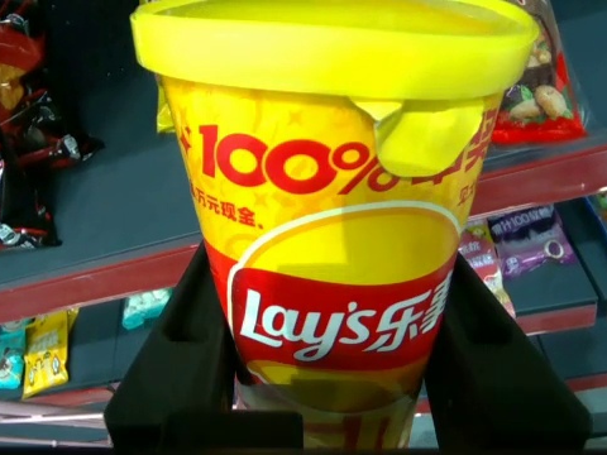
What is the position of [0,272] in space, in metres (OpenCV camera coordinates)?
(-0.313, 0.047, 0.402)

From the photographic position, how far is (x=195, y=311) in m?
0.08

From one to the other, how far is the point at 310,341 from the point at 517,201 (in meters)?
0.29

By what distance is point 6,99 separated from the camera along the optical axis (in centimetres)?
40.6

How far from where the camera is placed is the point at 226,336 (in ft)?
0.25

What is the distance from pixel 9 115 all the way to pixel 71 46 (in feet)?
0.43

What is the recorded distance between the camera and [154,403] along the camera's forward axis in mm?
62

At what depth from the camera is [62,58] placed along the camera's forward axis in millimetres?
497

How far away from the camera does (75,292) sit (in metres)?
0.39

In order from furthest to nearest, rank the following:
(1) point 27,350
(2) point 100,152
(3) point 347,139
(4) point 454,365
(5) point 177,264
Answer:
(1) point 27,350 → (2) point 100,152 → (5) point 177,264 → (4) point 454,365 → (3) point 347,139

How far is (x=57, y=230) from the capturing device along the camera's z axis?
41.2 cm

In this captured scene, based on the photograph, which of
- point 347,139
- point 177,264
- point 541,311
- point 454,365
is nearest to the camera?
point 347,139

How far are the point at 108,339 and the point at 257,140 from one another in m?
0.86

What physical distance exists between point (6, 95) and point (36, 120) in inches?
1.35

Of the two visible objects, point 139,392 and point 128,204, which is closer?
point 139,392

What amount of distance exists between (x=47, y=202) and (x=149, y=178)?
132 mm

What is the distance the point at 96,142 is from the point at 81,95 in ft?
0.35

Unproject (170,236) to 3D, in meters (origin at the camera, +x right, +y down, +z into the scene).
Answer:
(-0.120, 0.009, 0.359)

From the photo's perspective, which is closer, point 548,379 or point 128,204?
point 548,379

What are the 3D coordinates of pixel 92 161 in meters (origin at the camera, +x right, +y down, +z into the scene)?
(-0.241, -0.076, 0.453)

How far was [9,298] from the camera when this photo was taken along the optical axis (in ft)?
1.31

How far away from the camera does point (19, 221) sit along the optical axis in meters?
0.38
